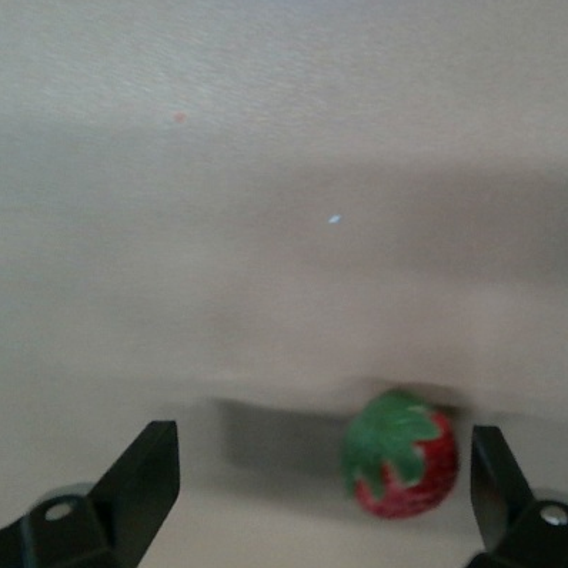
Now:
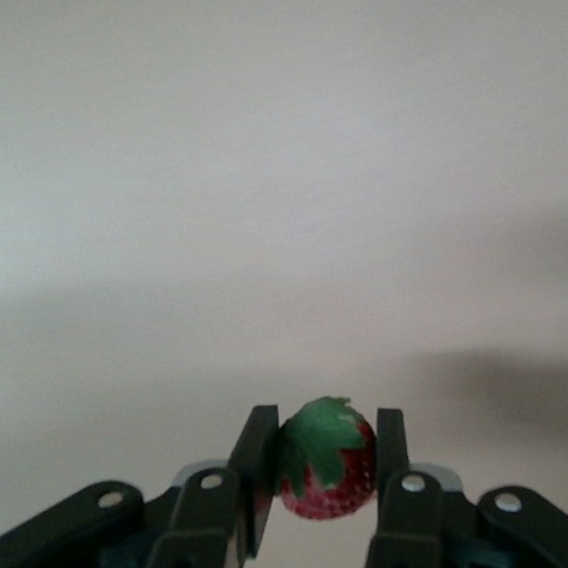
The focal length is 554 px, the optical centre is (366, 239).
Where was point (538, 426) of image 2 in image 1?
out of view
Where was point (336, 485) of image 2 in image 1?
moved
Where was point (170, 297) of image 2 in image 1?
out of view
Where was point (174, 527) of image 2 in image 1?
on the gripper
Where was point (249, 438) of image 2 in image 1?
on the gripper
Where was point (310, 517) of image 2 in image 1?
moved
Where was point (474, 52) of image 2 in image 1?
out of view
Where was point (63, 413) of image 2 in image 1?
out of view
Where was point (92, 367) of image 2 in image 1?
out of view
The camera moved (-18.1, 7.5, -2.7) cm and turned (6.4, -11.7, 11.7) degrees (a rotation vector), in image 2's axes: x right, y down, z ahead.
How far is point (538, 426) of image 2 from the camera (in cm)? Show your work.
Match in image 1: out of view, so can't triangulate
Depth: about 22.8 cm
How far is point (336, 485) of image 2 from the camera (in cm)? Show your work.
Match in image 1: it moved, so can't triangulate
Depth: about 13.8 cm
